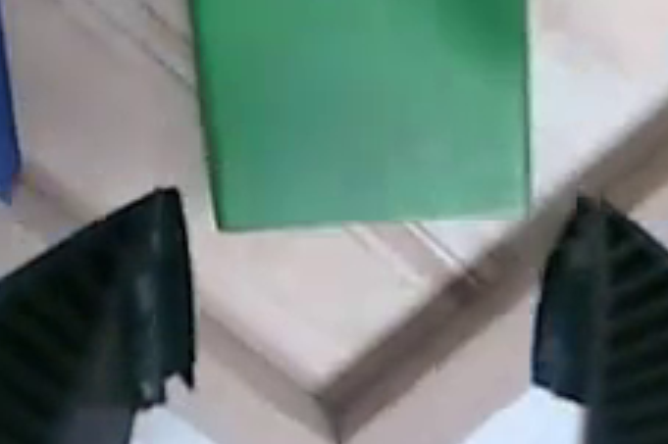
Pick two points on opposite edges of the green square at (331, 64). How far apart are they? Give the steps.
Physical size ≈ 3.5 cm
Opposite edges: (197, 71), (523, 55)
Size in pixels = √((523 − 197)² + (71 − 55)²) = 326 px
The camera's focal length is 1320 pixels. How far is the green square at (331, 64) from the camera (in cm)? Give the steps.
Distance from the camera = focal length × physical size / size in pixels = 1320 × 3.5 / 326 = 14.2 cm
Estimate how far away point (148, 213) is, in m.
0.121
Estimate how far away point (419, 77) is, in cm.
14.5
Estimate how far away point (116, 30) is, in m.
0.149
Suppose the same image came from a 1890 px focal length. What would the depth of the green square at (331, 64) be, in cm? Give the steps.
Distance from the camera = focal length × physical size / size in pixels = 1890 × 3.5 / 326 = 20.3 cm
